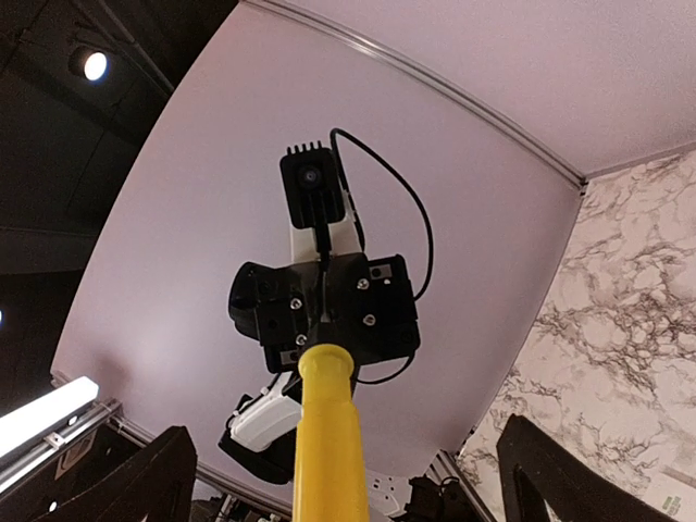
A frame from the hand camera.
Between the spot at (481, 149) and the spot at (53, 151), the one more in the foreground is the spot at (481, 149).
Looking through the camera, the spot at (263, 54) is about 77 cm away.
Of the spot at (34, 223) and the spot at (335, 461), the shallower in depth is the spot at (335, 461).
